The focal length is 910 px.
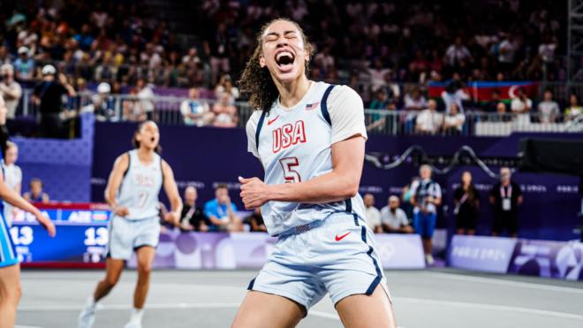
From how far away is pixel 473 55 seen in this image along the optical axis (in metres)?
26.6

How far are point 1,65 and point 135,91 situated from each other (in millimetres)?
2991

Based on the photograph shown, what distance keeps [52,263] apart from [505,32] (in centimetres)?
1687

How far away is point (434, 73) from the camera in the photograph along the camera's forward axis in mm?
24625

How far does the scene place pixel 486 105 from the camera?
23047mm

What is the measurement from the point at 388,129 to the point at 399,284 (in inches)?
302

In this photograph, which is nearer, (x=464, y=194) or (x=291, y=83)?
(x=291, y=83)

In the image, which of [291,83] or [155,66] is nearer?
[291,83]

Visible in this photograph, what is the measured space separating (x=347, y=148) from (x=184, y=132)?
16.8 metres

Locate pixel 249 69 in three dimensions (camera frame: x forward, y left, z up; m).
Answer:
(5.19, 0.24, 0.54)

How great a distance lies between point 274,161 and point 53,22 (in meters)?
20.2

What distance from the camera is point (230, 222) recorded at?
18.9 meters

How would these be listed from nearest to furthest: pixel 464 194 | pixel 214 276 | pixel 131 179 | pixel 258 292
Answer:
pixel 258 292, pixel 131 179, pixel 214 276, pixel 464 194

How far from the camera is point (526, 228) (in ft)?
68.3

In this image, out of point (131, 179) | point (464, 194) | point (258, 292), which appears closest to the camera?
point (258, 292)

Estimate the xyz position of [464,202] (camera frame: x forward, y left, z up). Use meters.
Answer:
(20.11, -3.82, -0.86)

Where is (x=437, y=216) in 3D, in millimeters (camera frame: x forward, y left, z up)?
(21766, -3497, -1247)

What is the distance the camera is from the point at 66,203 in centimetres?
1712

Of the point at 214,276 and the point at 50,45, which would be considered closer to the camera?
the point at 214,276

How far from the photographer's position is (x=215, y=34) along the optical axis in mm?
26828

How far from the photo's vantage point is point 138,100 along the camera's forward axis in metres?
20.5

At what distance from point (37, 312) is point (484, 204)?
12964 mm

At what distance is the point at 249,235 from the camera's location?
18.2m
